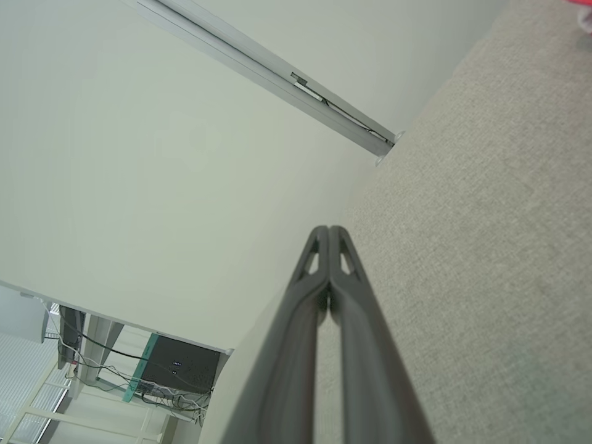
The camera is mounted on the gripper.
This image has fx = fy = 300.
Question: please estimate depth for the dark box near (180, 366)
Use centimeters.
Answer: about 194.9 centimeters

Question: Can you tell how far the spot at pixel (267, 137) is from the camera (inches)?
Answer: about 26.8 inches

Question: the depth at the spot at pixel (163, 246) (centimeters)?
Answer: about 90.8 centimeters

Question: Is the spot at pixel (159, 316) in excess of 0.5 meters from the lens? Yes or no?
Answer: yes

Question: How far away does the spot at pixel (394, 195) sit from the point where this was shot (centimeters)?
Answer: about 30.1 centimeters

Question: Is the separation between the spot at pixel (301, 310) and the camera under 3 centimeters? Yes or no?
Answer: no

